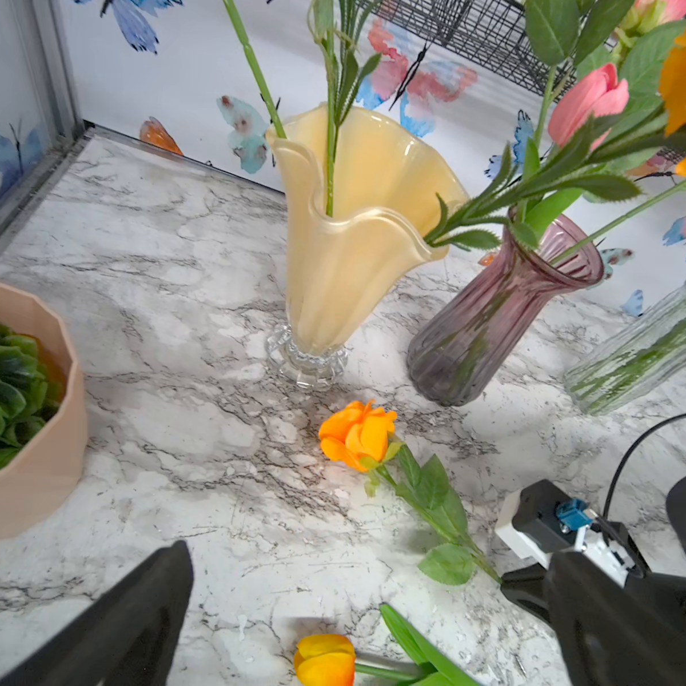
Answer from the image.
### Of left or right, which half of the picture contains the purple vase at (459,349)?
right

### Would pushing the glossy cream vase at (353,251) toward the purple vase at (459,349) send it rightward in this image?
yes

